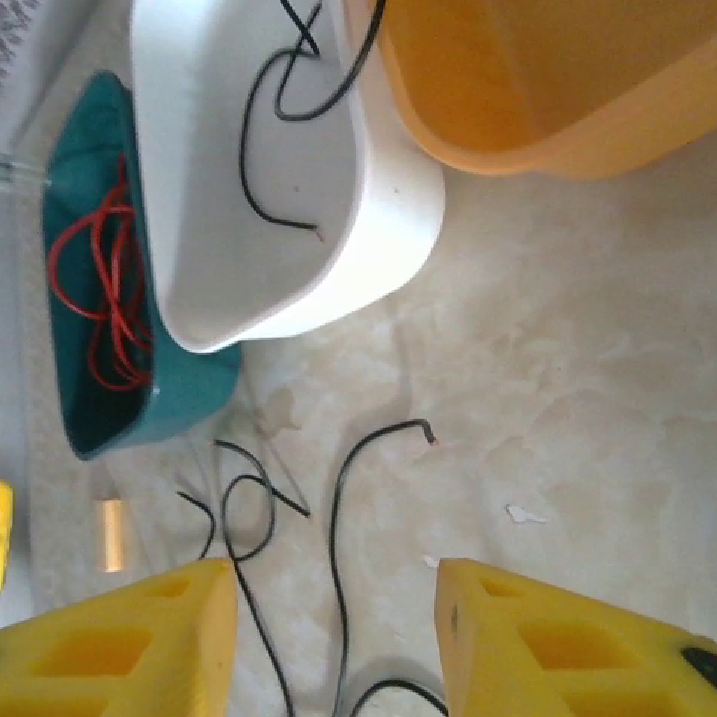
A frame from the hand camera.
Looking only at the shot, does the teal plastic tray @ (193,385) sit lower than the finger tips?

No

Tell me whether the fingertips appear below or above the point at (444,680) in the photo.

Above

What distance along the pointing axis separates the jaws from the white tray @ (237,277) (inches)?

About 10.3in

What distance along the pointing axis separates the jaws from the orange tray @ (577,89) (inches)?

About 6.4in

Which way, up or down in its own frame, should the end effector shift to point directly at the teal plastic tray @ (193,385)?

Down

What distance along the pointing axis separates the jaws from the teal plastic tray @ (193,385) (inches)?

About 9.1in

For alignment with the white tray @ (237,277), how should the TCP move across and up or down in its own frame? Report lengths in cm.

5.5cm to the left and 3.1cm down

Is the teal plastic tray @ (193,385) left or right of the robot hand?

Left

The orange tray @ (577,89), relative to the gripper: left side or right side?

Right

